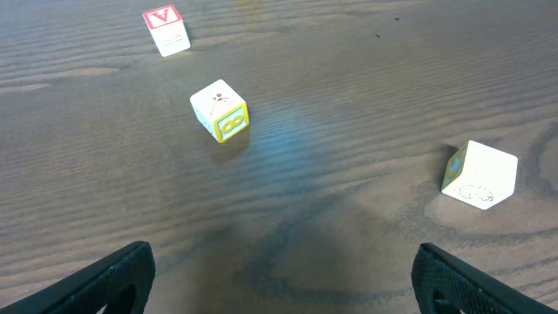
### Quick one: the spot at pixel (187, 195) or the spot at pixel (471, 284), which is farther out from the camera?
Farther: the spot at pixel (187, 195)

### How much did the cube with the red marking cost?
Can't tell from the photo.

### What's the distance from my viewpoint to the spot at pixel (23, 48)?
Roughly 28.7 centimeters from the viewpoint.

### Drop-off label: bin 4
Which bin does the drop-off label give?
Bin 4.

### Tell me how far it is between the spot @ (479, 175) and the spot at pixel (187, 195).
It's about 19.4 centimeters.

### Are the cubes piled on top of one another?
No, they are spread apart on the surface.

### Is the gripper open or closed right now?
The gripper is open, with its two fingers well apart.

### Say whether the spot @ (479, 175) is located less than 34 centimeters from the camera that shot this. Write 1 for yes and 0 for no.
1

